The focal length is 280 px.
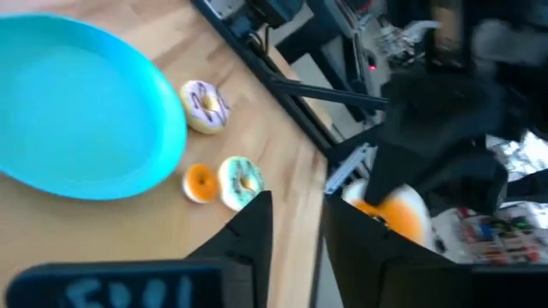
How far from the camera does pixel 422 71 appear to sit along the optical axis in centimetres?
15.6

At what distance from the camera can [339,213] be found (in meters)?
0.09

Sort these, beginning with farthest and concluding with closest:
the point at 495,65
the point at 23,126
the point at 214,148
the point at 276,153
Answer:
1. the point at 276,153
2. the point at 214,148
3. the point at 23,126
4. the point at 495,65

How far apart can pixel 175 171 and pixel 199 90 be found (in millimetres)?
127

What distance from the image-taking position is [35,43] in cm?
27.3

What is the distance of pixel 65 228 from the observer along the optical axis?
0.785ft

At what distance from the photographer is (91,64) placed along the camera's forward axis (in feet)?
1.03

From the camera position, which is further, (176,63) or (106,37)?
(176,63)

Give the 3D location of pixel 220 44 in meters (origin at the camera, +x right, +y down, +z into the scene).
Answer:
(-0.110, -0.220, 0.543)

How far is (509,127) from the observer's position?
16.6 centimetres

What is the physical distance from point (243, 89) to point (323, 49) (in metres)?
0.44

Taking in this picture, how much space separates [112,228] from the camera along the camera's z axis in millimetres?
267

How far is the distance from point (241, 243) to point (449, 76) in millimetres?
150

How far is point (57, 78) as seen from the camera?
0.28 meters

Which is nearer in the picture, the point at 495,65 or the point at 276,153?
the point at 495,65

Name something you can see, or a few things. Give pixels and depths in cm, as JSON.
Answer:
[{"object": "orange donut", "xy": [199, 181], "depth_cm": 34.7}, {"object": "lilac donut", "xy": [206, 106], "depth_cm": 39.7}, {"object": "green donut", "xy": [241, 181], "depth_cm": 38.9}, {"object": "teal plate", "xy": [78, 112], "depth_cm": 28.4}]

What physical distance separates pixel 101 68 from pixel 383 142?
327mm

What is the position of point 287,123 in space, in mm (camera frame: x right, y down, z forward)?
(24, -74, 620)
